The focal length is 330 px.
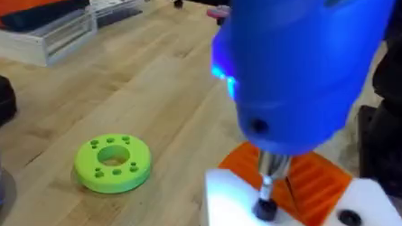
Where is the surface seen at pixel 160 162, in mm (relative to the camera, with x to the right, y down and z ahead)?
(-51, 63, 411)

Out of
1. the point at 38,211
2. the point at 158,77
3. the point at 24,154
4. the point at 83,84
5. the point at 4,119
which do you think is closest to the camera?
the point at 38,211

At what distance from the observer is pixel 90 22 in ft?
2.30

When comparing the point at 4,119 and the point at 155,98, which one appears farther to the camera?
the point at 155,98

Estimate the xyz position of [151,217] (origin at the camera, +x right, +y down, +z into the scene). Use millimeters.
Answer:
(-52, 110, 340)

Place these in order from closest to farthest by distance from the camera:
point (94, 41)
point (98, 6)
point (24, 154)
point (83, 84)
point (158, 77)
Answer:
1. point (24, 154)
2. point (83, 84)
3. point (158, 77)
4. point (94, 41)
5. point (98, 6)

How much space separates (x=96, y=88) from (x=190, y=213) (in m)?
0.29

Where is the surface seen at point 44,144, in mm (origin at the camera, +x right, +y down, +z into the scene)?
(-201, 40, 416)

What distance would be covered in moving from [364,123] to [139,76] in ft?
1.25

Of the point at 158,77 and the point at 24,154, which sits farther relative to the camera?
the point at 158,77

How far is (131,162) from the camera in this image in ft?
1.24

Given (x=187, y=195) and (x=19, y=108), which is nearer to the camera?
(x=187, y=195)

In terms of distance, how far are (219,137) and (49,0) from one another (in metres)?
0.41

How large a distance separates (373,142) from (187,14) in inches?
23.70

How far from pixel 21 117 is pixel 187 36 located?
0.43 metres

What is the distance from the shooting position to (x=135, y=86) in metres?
0.56

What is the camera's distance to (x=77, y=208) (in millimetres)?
339

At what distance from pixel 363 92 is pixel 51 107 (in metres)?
0.55

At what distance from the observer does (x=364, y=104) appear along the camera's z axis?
59.4 cm

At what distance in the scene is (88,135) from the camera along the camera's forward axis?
0.44 m

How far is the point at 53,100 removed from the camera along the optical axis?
500 millimetres

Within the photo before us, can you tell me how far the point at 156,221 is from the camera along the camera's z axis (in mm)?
337

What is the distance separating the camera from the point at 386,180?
16.10 inches
